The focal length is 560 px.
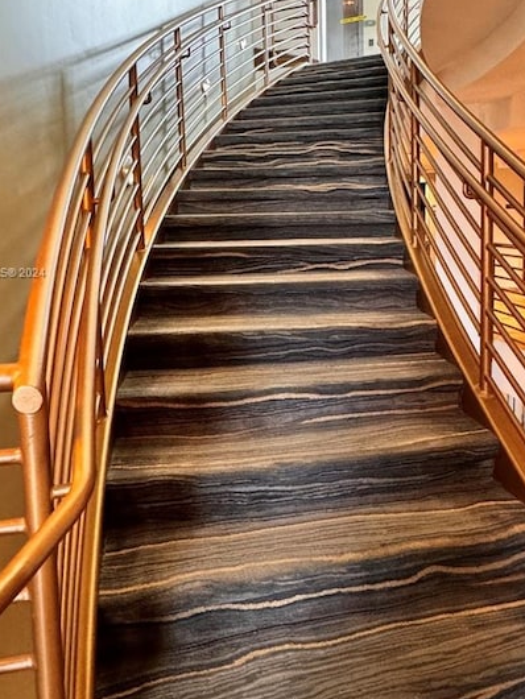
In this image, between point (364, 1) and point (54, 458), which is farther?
point (364, 1)

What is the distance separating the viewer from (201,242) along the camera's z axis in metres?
2.71

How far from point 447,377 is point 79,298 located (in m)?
1.26

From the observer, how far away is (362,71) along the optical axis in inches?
176

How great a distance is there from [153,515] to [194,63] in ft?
12.0

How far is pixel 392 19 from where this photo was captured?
10.3 feet

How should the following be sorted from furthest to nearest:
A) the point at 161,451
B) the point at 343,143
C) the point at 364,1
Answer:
the point at 364,1
the point at 343,143
the point at 161,451

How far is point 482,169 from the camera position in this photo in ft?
5.72

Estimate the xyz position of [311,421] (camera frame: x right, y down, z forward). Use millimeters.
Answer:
(169, 228, 1895)

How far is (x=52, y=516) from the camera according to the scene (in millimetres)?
875

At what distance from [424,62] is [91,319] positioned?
75.7 inches

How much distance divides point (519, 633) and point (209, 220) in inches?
81.1

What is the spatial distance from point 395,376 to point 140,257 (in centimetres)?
121

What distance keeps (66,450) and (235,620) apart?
58 centimetres

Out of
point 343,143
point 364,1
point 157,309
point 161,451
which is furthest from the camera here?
point 364,1

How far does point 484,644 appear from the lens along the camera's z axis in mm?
1422

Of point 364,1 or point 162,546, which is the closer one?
point 162,546

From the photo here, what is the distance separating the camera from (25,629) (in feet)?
7.80

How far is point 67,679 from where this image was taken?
3.86ft

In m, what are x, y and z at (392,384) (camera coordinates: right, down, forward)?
(0.45, 0.11, 1.94)

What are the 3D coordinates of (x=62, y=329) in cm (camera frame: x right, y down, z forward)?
(-41, -5, 120)

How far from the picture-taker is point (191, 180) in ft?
10.5

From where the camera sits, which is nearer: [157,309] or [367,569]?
[367,569]
